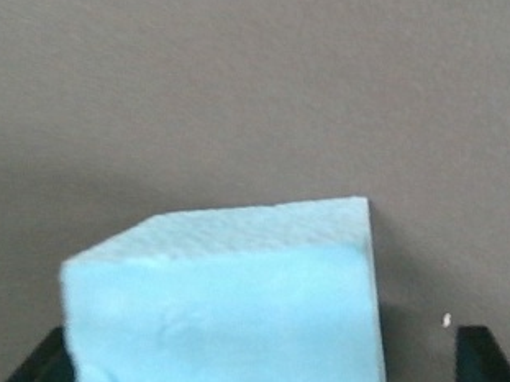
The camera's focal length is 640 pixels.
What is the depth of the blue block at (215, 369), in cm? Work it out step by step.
Real size: about 5.8 cm
Edge pixels: (78, 381), (380, 356)
Size in the image = sqrt((380 - 78)^2 + (381 - 356)^2) = 303 px
Depth = focal length * real size / size in the image = 640 * 5.8 / 303 = 12.3 cm
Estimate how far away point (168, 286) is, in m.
0.118
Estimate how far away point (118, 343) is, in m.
0.119
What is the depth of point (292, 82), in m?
0.173
